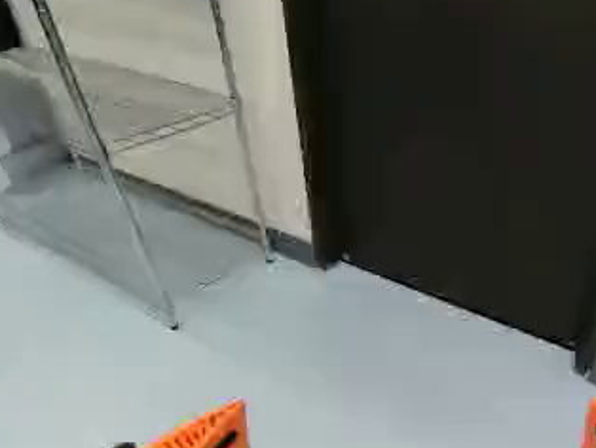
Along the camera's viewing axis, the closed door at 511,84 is 3 ft out.
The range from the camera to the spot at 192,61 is 5 ft.
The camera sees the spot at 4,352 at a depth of 5 ft.
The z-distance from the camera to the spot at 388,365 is 4 ft.
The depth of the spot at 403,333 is 4 ft.
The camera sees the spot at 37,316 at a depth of 5 ft.
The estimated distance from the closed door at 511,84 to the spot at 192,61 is 3 ft.
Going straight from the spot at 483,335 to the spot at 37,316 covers 4 ft.
